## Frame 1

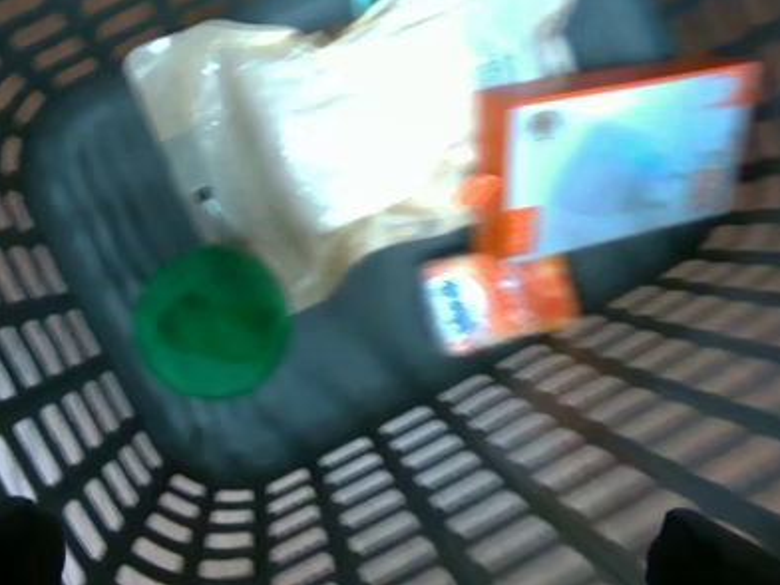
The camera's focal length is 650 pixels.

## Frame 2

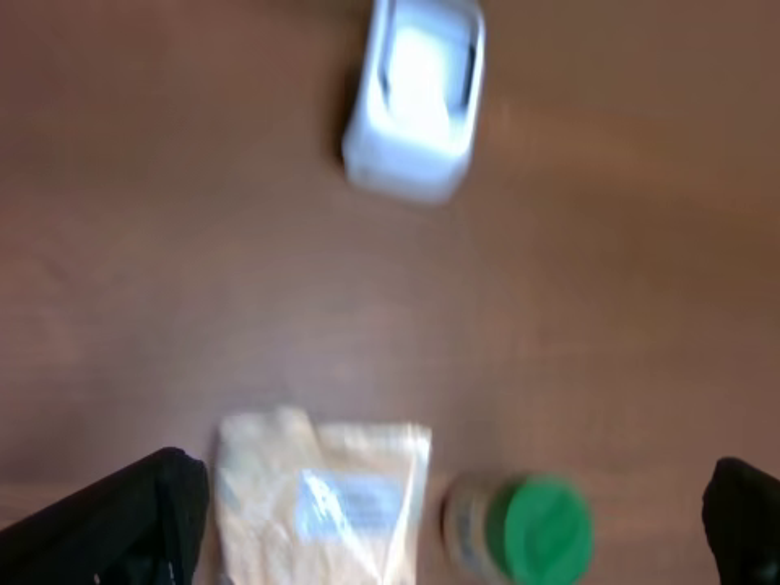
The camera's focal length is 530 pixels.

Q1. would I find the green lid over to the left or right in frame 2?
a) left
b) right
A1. b)

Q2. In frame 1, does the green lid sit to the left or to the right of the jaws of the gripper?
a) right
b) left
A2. b)

